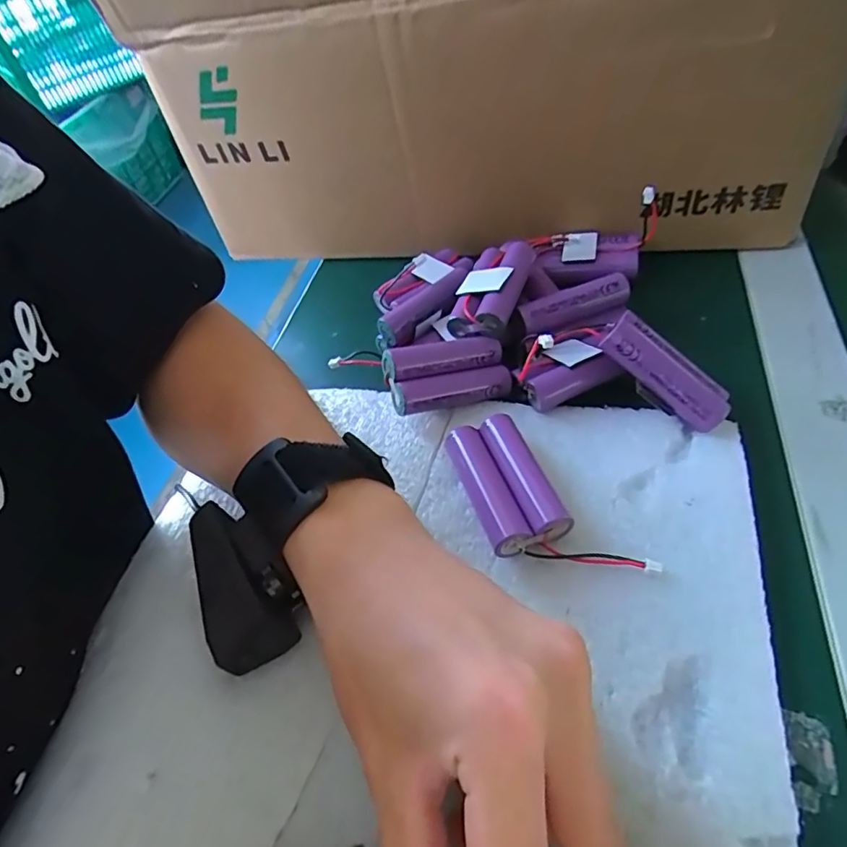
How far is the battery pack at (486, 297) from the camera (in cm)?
31.8
